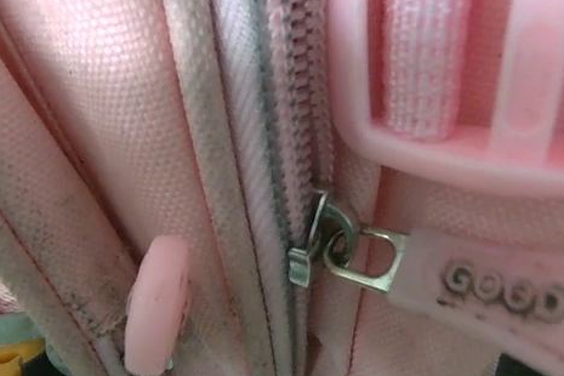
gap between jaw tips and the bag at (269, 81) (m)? 0.056 m.
